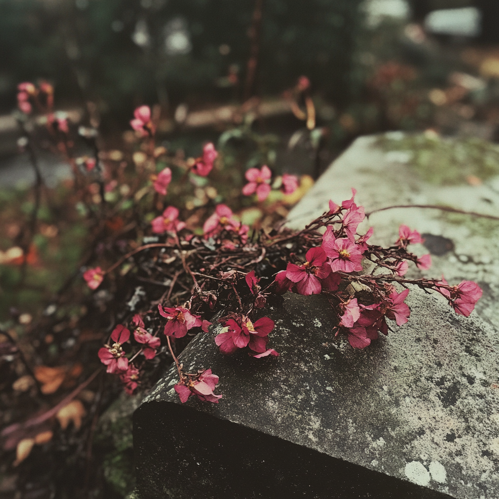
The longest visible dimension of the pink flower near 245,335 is 0.039 metres.
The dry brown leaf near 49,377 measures 0.028 metres across.
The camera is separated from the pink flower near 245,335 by 0.399 metres.
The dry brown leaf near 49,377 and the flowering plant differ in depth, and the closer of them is the flowering plant.
